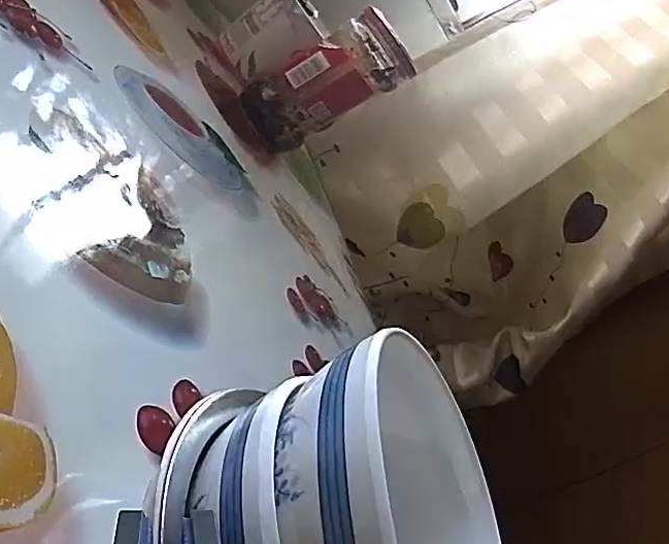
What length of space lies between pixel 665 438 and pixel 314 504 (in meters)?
1.042

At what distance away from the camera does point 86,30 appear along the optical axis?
30.4 cm

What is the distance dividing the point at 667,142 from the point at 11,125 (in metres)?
0.688

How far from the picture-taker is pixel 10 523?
4.96 inches

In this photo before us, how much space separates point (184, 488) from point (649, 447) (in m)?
1.041

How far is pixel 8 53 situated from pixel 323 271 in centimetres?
28.1

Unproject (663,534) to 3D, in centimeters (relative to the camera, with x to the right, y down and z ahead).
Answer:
(56.6, 38.4, 87.4)

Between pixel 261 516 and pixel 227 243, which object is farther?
pixel 227 243

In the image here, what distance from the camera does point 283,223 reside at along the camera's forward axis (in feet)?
1.425

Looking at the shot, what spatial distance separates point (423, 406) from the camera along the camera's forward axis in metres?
0.180

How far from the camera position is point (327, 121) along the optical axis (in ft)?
1.648

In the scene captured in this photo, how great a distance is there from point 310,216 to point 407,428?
340mm

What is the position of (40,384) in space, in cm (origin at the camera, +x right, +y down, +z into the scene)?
(-8.0, 3.0, 15.8)

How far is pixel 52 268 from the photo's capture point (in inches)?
7.33

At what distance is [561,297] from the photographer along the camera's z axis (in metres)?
0.715

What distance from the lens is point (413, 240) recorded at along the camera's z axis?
2.218 feet

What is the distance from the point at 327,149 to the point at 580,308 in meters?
0.328

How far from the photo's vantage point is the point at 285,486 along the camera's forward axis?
0.375 feet

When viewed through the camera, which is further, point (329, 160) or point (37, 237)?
point (329, 160)

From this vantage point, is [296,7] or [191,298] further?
[296,7]

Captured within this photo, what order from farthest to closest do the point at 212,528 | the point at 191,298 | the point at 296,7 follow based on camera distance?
the point at 296,7 → the point at 191,298 → the point at 212,528

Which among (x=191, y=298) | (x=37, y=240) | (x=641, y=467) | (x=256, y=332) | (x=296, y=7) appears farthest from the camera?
(x=641, y=467)

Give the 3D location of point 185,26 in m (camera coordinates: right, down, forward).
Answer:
(-0.112, -0.207, 0.488)
